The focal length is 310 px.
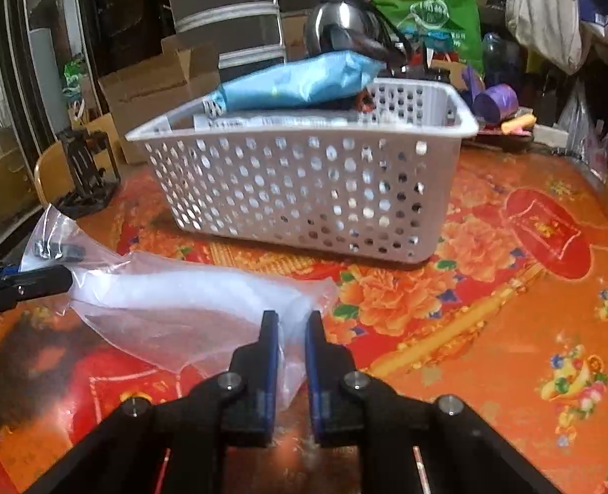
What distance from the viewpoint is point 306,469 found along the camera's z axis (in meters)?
0.137

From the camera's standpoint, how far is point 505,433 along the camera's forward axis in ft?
0.427

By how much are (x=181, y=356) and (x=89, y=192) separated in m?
0.382

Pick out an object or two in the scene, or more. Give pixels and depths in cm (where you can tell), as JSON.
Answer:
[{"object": "clear plastic bag", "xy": [173, 297]}, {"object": "white perforated basket", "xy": [308, 191], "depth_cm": 22.2}, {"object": "blue soft packet", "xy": [298, 84], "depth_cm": 23.4}]

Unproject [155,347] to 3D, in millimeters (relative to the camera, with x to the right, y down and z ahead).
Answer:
(-91, 63, 168)

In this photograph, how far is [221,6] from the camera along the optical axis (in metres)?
0.447

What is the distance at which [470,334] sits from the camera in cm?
19.1

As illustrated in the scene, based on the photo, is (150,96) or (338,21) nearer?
(338,21)

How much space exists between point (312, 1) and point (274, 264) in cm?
89.8

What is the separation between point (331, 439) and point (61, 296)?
205 mm

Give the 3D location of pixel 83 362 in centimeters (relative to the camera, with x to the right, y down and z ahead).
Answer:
(-18.4, 9.9, 19.7)

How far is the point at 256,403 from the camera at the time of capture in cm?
7.3

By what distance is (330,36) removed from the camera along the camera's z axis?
0.354 metres

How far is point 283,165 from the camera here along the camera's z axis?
0.208 m

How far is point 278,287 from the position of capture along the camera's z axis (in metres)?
0.140

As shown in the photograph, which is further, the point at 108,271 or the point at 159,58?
the point at 159,58

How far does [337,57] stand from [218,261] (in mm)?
219

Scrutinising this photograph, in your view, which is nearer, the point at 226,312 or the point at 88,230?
the point at 226,312
